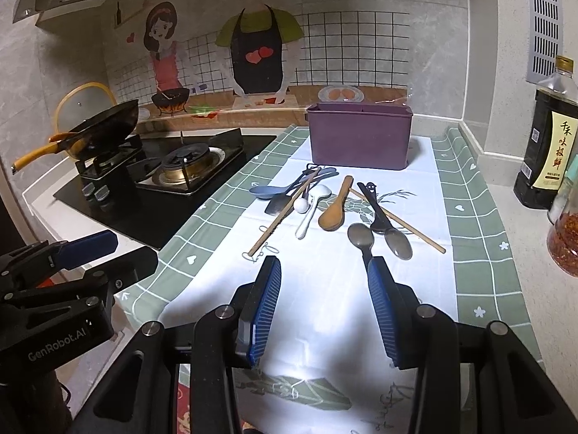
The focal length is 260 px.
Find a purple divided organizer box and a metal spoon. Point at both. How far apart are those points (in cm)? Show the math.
Purple divided organizer box: at (362, 135), depth ~ 43.9 cm
Metal spoon: at (399, 246), depth ~ 30.2 cm
Offset in the image plane ~ 17.0 cm
Depth offset = 43.9 - 30.2 = 13.7 cm
Straight-line distance = sqrt(offset in the image plane**2 + depth offset**2) = sqrt(17.0**2 + 13.7**2) = 21.8 cm
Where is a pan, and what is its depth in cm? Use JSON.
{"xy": [115, 131], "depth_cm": 56.6}
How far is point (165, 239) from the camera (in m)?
0.328
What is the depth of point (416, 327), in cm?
7.0
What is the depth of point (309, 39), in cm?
55.1
